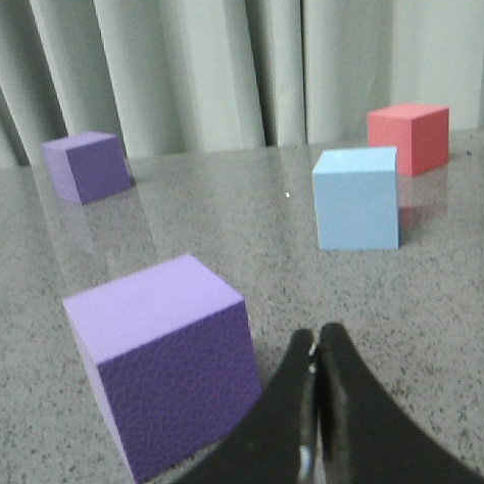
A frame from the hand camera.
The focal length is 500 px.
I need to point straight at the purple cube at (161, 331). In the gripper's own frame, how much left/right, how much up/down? Left by 6.3 centimetres, then down by 3.5 centimetres
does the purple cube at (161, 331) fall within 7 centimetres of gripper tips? No
